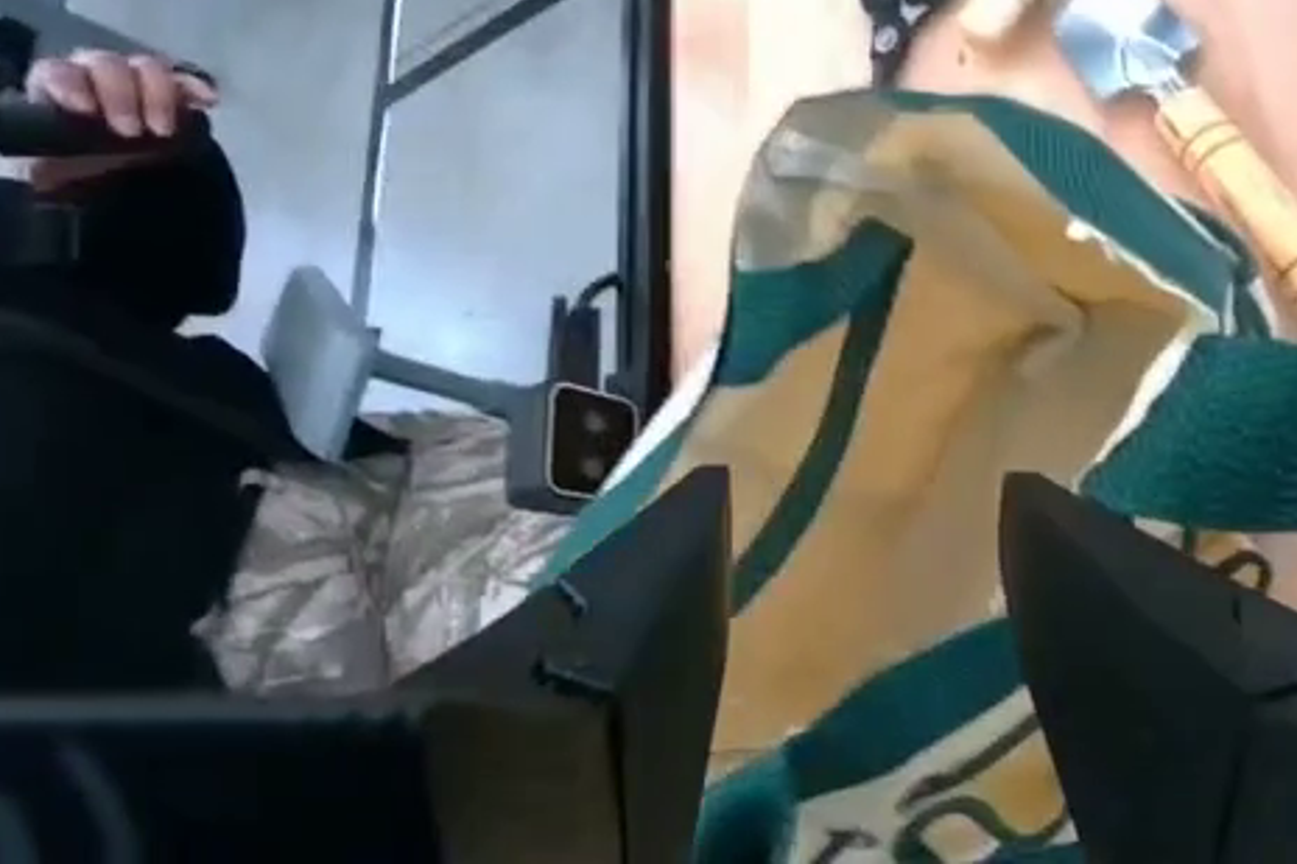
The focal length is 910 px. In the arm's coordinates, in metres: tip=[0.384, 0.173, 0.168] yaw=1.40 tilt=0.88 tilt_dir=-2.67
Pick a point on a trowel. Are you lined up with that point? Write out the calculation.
Trowel: pixel (1125, 40)
Where the gripper would land if lowered vertically: (1205, 587)
Error right in the picture: about 0.000 m
Error up in the picture: about 0.172 m
Picture right, in the arm's axes = (cos(yaw), sin(yaw)) = (cos(1.40), sin(1.40)) = (0.170, 0.985)
Picture up, in the arm's axes = (-sin(yaw), cos(yaw)) = (-0.985, 0.170)
Move = error right * picture right + error up * picture up = 0.000 * (0.170, 0.985) + 0.172 * (-0.985, 0.170) = (-0.169, 0.029) m
New position = tip + move = (0.384, 0.173) + (-0.169, 0.029) = (0.215, 0.202) m
Length of the move = sqrt((-0.169)^2 + 0.029^2) = 0.171 m
Lined up (within 0.02 m)? 0.171 >= 0.02, so no
